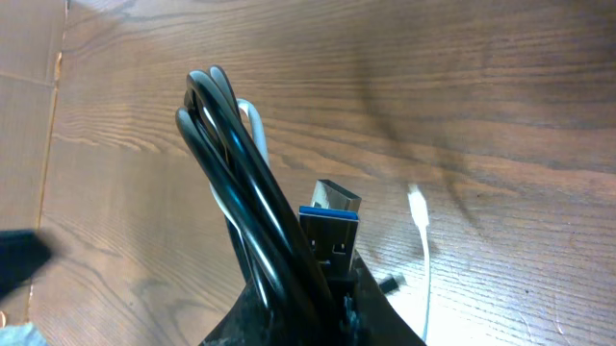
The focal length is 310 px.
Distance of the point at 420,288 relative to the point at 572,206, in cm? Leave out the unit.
11.5
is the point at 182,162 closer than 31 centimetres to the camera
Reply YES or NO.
NO
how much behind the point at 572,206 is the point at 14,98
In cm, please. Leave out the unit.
52.4
